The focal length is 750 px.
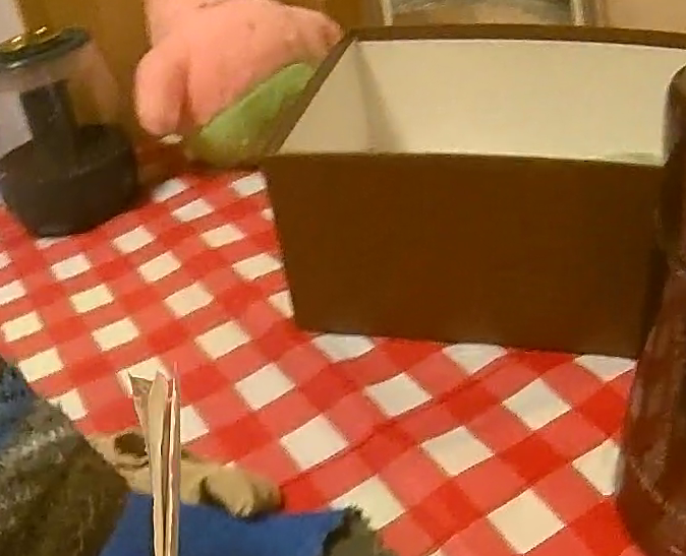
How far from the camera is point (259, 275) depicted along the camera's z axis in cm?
51.9

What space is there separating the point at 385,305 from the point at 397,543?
14.8cm

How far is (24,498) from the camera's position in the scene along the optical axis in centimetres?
18.5

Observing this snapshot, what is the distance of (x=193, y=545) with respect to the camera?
32.1cm

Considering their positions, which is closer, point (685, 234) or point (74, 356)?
point (685, 234)

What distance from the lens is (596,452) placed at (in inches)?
14.14

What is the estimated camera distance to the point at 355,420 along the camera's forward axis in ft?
1.300

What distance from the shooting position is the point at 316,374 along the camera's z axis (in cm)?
43.1

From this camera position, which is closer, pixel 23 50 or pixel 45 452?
pixel 45 452

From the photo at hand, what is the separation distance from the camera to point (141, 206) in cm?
63.4

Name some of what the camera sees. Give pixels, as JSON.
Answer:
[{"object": "thin packet", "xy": [162, 485]}]

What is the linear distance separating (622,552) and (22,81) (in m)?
0.521

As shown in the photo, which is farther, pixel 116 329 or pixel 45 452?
pixel 116 329

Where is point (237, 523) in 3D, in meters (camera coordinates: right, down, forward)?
(-0.046, 0.111, 0.331)

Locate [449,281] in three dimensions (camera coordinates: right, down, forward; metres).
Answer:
(0.058, 0.001, 0.414)

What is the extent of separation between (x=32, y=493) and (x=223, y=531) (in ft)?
0.511

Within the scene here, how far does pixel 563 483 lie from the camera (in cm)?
34.6

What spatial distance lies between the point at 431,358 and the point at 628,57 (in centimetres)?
30.3
